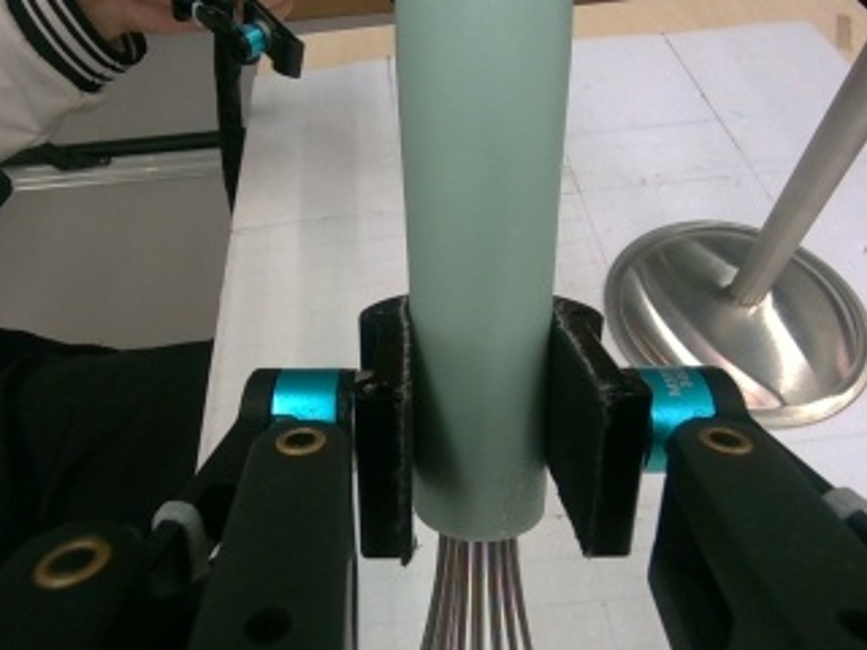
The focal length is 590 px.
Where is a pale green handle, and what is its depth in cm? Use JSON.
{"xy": [483, 47], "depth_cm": 7.3}
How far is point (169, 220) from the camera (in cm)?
138.7
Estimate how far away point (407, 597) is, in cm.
26.2
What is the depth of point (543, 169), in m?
0.082
